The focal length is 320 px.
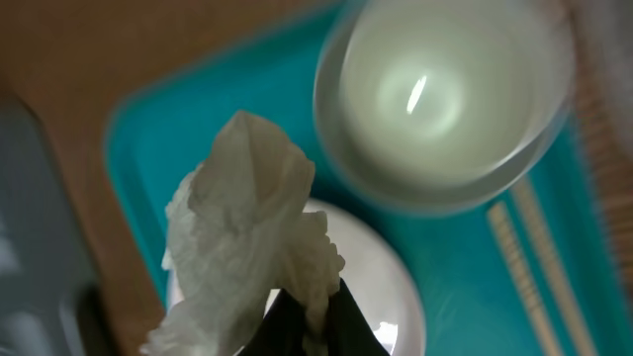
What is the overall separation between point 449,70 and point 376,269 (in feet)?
0.468

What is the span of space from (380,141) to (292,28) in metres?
0.104

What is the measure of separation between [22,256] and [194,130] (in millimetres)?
171

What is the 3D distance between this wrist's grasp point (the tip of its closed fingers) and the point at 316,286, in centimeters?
1.4

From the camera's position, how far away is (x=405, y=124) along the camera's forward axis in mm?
220

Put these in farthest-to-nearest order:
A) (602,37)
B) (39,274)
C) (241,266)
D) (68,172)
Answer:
1. (68,172)
2. (39,274)
3. (602,37)
4. (241,266)

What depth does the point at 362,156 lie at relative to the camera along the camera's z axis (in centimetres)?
22.9

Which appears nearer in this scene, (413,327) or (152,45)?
(413,327)

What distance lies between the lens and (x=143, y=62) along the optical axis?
264 millimetres

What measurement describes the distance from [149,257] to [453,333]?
0.248 meters

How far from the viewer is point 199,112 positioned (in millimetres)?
254

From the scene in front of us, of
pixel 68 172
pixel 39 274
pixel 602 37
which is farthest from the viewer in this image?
pixel 68 172

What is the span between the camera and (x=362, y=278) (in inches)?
9.09

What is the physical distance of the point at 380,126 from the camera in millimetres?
224

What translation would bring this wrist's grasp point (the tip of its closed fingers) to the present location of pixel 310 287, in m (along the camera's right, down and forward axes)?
(-0.001, -0.006, -0.013)

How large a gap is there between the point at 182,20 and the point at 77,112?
0.130 meters

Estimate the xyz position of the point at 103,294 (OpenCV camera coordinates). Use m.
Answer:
(-0.199, 0.111, 0.300)

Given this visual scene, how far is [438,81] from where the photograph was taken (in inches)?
8.31

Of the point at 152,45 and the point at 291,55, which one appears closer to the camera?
the point at 291,55

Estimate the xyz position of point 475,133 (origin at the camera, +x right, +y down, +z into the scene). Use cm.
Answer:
(10.6, -2.8, 21.0)

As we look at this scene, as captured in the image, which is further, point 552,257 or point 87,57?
point 87,57

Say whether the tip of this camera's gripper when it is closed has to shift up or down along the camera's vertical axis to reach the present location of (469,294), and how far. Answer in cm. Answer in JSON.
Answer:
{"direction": "down", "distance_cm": 4.9}

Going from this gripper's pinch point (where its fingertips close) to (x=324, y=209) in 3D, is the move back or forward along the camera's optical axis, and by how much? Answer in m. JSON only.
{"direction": "forward", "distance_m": 0.138}

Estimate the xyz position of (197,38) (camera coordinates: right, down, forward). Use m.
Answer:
(-0.092, -0.109, 0.251)

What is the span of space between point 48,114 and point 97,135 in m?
0.057

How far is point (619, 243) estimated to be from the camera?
205 millimetres

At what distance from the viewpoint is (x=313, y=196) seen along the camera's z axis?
0.797ft
